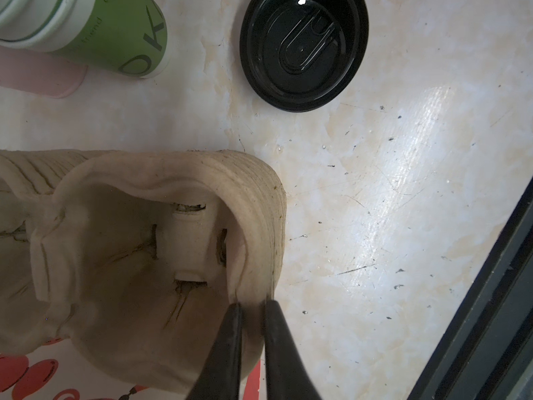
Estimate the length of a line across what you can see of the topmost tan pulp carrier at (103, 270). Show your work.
True size ≈ 9.6 cm
Edge pixels: (103, 371), (104, 151)
Size in the image = √((104 − 103)² + (371 − 151)²) = 220 px
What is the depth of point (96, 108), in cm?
24.0
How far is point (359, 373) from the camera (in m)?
0.23
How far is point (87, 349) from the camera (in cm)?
10.7
